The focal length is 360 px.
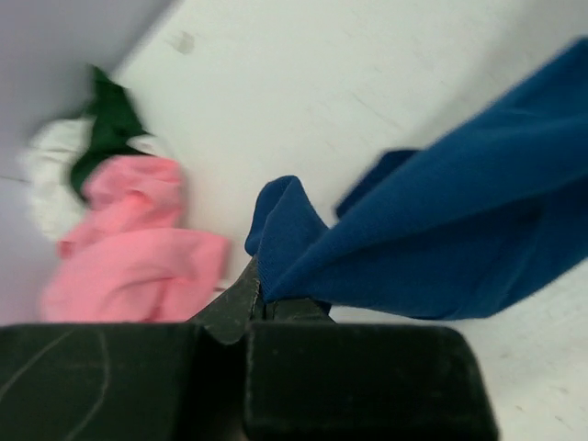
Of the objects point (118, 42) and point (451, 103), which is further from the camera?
point (118, 42)

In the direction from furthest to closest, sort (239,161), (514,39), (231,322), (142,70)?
(142,70) > (239,161) > (514,39) > (231,322)

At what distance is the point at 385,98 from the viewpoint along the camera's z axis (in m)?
0.332

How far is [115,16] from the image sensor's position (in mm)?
435

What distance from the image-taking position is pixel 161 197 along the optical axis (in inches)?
14.72

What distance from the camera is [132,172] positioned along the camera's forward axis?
0.369m

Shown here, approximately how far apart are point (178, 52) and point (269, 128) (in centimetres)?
15.9

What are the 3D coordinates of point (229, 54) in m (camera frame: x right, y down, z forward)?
(-0.064, -0.188, 0.397)

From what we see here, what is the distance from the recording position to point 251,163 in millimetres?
377

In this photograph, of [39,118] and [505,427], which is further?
[39,118]

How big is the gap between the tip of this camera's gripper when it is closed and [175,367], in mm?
113

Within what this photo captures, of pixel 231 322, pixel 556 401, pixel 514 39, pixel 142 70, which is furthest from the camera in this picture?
pixel 142 70

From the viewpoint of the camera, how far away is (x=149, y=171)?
37.7cm

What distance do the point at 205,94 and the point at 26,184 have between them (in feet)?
0.895

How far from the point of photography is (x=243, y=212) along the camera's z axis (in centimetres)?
37.6

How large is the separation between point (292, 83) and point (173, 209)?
7.22 inches

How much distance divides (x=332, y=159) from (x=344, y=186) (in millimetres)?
30

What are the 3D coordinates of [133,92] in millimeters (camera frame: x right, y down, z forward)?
(-190, -163, 444)

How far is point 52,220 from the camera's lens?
445 mm

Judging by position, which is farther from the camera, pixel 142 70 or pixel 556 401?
pixel 142 70

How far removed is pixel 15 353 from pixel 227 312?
0.057 metres

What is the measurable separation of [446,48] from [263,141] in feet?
0.620

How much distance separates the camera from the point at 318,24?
0.361 meters

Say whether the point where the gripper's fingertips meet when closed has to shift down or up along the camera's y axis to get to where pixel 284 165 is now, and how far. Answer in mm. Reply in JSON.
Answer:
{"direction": "up", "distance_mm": 75}

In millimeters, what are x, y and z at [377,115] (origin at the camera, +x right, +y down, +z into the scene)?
(84, -101, 334)

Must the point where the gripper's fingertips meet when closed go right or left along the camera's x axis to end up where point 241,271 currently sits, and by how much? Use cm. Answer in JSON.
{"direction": "left", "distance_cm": 4.2}

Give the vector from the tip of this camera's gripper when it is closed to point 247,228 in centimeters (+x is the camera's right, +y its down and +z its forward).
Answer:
(-3.5, -1.2, 22.5)
